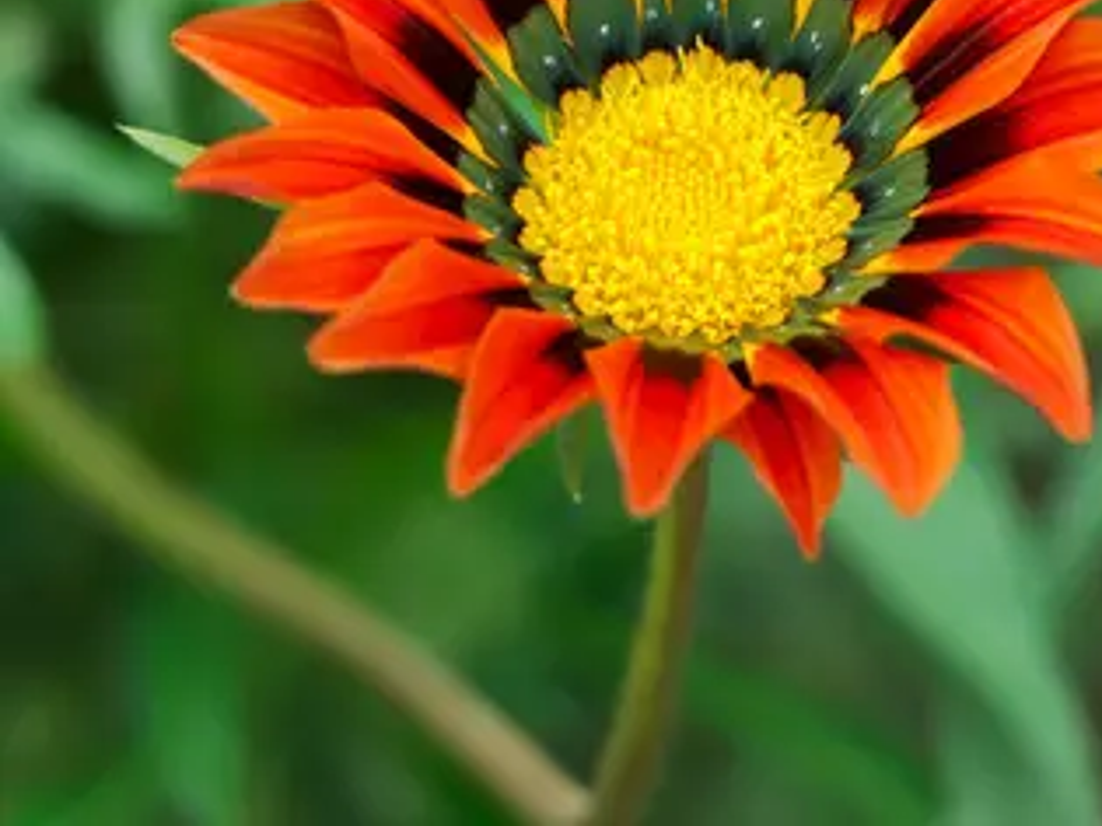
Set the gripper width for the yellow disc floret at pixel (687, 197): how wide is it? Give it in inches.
1.0 in.
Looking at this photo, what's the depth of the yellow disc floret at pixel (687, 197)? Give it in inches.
12.3 in.
